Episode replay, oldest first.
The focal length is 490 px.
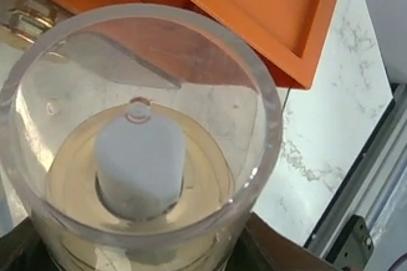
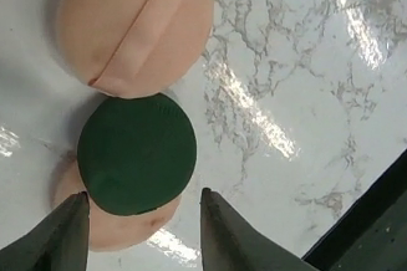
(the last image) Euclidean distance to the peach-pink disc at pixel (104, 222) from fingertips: 0.057 meters
